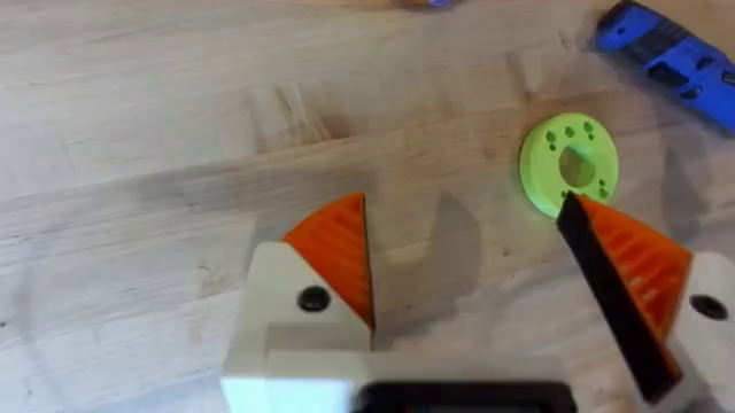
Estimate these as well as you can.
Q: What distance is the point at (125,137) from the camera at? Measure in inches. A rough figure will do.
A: That's 6 in.
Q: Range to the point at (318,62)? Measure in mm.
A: Roughly 182 mm from the viewpoint.
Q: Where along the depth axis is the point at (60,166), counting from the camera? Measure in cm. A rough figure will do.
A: That's 15 cm.
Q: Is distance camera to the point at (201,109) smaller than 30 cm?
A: Yes
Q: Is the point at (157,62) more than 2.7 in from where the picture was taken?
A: Yes
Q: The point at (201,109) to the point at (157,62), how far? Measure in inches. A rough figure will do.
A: They're about 1 in apart.
